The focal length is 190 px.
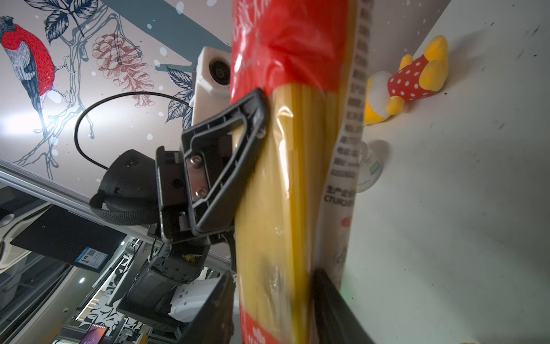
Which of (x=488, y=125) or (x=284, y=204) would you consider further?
(x=488, y=125)

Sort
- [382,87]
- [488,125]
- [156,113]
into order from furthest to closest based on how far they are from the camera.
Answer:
[156,113]
[382,87]
[488,125]

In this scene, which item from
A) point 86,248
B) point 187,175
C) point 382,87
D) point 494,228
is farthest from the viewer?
point 86,248

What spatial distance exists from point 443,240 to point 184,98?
0.603 meters

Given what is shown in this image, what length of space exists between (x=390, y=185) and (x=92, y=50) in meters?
0.731

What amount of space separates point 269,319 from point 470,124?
39.2cm

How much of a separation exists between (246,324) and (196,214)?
0.216 ft

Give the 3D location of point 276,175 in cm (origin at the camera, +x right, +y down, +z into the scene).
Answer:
(0.1, 0.3, 8.6)

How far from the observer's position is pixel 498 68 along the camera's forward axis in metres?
0.303

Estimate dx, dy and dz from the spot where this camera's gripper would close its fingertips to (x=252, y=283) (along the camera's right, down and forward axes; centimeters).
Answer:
(-1.0, 0.8, 1.0)

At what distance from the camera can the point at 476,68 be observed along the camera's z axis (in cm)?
33.3

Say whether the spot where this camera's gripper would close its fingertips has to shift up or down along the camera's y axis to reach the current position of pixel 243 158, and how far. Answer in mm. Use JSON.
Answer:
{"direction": "up", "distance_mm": 55}

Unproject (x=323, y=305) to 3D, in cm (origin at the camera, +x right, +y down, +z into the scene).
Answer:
(1.9, 5.0, 7.5)

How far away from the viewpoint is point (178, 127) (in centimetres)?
54.2

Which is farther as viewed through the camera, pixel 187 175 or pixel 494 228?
pixel 494 228

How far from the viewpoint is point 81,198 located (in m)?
0.548

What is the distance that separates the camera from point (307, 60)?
0.076 meters

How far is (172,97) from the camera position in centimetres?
51.5

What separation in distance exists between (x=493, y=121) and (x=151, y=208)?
1.472 feet

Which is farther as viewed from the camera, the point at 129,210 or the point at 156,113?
the point at 156,113

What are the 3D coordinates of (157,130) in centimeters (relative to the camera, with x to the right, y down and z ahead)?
(-32.4, -10.1, 53.6)

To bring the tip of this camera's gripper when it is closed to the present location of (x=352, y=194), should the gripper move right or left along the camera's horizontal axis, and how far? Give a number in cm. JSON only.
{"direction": "right", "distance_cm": 3.7}

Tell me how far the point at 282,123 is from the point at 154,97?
56.1 centimetres

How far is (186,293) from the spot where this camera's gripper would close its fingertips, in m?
0.358

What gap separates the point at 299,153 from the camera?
79 millimetres

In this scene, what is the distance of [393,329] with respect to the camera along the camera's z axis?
0.259 meters

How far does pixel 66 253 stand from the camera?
58.7 cm
